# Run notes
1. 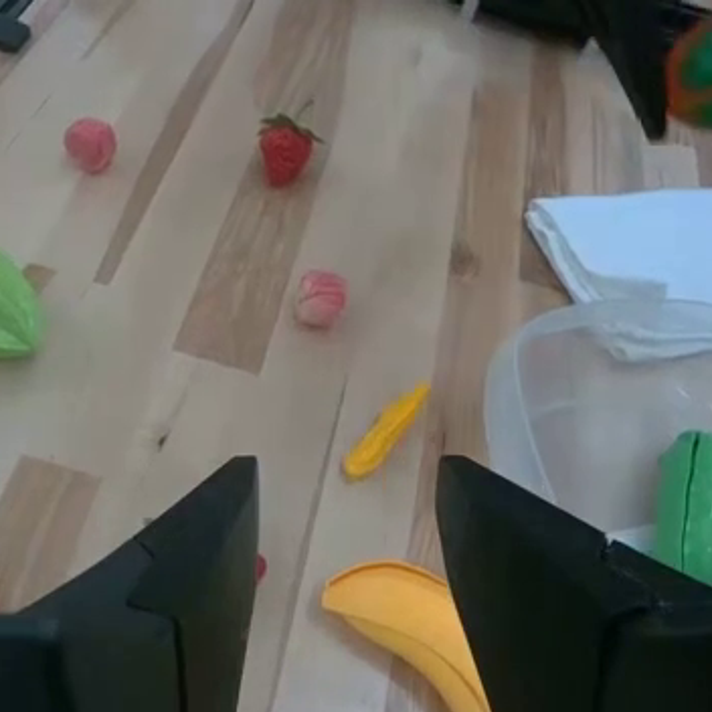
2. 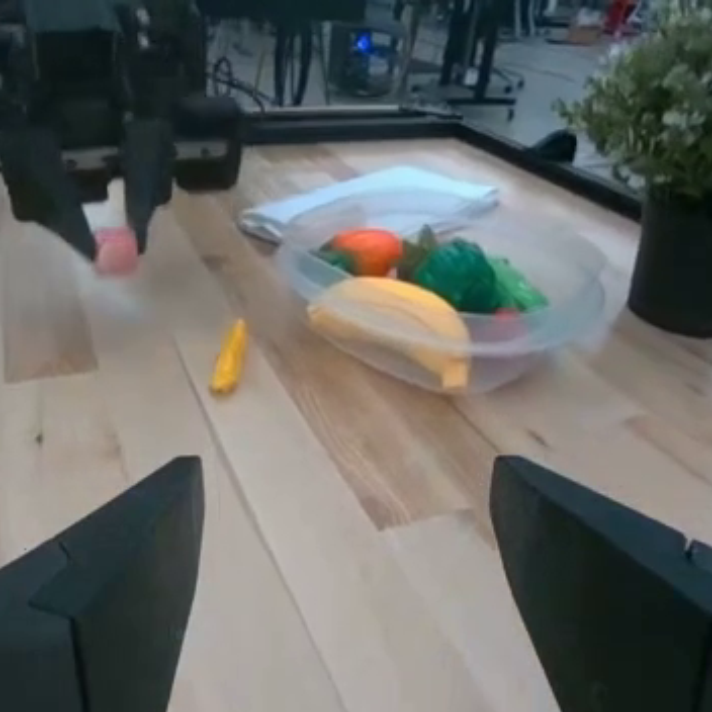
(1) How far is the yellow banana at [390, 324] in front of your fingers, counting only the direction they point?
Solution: roughly 21 centimetres
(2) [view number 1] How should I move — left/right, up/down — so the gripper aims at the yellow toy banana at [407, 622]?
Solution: right by 4 centimetres / down by 12 centimetres
